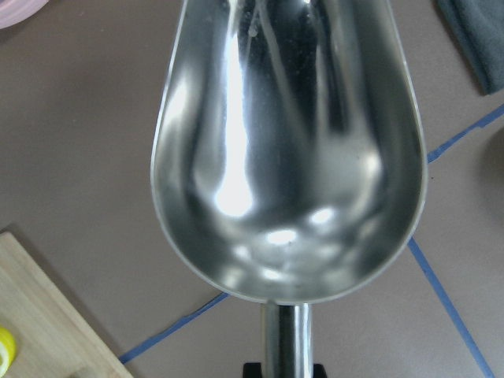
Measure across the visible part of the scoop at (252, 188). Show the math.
Physical span ~ 12.9 cm
Endpoints: (152, 188), (424, 188)
Span in the image = 424 - 152 = 272 px
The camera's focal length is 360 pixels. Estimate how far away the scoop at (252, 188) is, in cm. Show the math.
Depth = focal length * physical span / span in the image = 360 * 12.9 / 272 = 17.1 cm
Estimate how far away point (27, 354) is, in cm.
36.3
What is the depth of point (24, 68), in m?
0.341
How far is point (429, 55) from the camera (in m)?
0.382
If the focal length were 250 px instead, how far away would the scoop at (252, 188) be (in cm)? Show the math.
Depth = focal length * physical span / span in the image = 250 * 12.9 / 272 = 11.9 cm
